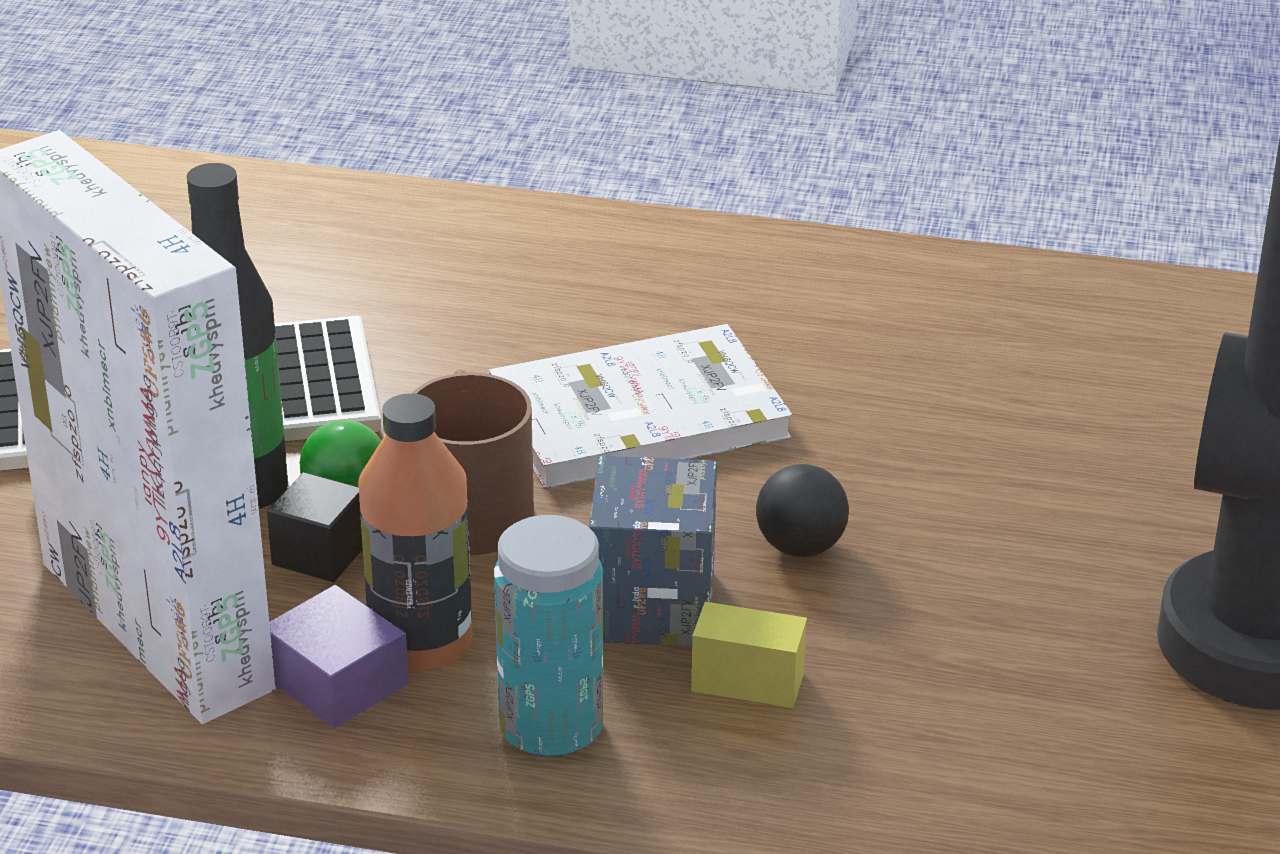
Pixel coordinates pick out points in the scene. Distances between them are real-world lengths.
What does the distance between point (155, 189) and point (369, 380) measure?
34.2cm

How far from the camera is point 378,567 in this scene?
153.2 centimetres

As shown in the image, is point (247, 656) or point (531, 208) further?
point (531, 208)

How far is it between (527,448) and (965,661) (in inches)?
11.86

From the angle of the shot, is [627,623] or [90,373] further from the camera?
[627,623]

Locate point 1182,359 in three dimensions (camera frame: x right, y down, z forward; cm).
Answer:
(38.1, -4.7, 185.0)

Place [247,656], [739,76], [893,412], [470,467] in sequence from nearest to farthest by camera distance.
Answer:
[247,656] < [470,467] < [893,412] < [739,76]

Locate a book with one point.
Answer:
[647, 403]

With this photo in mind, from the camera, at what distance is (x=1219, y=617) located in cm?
155.5

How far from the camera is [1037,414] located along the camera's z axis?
1.792 m

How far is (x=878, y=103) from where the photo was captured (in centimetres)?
406.6

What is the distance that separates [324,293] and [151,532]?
463 mm

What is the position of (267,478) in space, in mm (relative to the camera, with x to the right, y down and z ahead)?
(-239, 33, 1690)

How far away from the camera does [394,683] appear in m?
1.546

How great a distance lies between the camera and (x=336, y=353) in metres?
1.818

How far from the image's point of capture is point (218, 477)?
1.445 m

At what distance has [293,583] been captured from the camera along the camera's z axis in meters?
1.635

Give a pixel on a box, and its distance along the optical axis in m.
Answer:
(136, 421), 1.438 m

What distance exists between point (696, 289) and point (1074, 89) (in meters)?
2.317
